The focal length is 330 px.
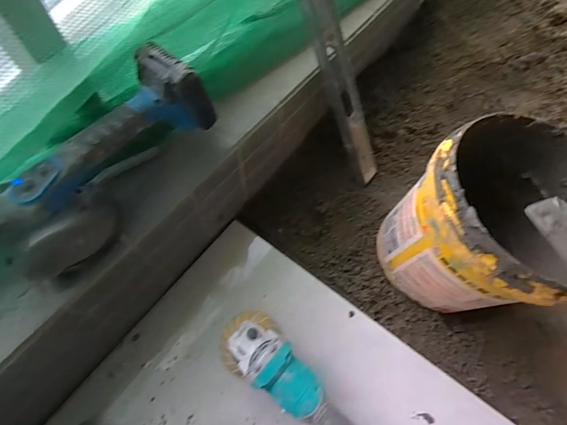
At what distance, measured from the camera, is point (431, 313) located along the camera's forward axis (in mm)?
550

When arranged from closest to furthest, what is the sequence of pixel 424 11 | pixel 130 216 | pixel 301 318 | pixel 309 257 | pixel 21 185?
pixel 21 185 → pixel 130 216 → pixel 301 318 → pixel 309 257 → pixel 424 11

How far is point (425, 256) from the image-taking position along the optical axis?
46.1cm

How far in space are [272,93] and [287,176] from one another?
21.0cm

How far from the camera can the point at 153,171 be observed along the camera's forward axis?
44.6 centimetres

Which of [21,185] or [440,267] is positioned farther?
[440,267]

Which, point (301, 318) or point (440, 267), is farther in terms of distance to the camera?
point (301, 318)

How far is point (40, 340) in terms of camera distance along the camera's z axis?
35.9 cm

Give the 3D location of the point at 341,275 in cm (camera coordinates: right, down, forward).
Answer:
(10.2, 11.2, 58.3)

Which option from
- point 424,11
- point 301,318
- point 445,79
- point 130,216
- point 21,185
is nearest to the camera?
point 21,185

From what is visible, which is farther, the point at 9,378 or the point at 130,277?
the point at 130,277

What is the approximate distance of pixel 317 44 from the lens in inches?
19.24

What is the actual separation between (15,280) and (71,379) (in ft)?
0.632

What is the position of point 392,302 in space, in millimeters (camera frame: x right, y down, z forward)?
(185, 153, 560)

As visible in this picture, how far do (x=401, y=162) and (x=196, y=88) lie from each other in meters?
0.477

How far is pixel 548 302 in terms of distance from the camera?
0.363m

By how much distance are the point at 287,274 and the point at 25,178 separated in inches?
15.35

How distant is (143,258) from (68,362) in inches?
6.29

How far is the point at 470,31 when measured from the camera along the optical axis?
798mm

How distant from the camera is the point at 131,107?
365 mm

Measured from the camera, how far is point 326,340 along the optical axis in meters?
0.515

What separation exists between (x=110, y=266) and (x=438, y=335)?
50.3 centimetres

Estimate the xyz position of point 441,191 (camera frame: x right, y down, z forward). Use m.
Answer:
(0.190, -0.025, 0.397)
